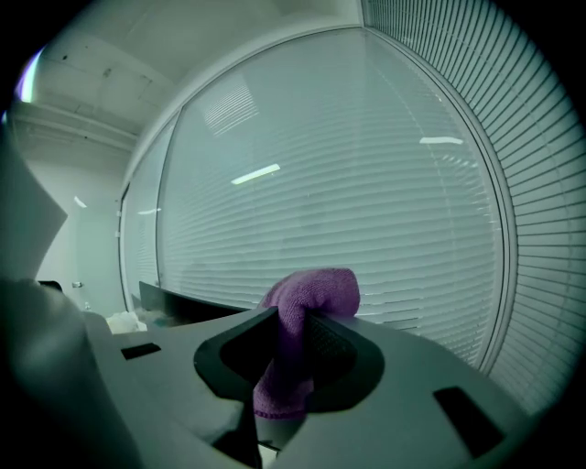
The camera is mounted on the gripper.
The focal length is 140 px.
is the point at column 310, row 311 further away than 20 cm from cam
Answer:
no
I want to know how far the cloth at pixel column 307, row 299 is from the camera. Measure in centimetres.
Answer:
9.6
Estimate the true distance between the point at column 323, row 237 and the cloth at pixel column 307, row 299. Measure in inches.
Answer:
7.5
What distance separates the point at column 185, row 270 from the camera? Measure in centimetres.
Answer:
43.8
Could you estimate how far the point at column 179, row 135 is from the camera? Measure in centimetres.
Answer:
55.6
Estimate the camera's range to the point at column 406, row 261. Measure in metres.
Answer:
0.217
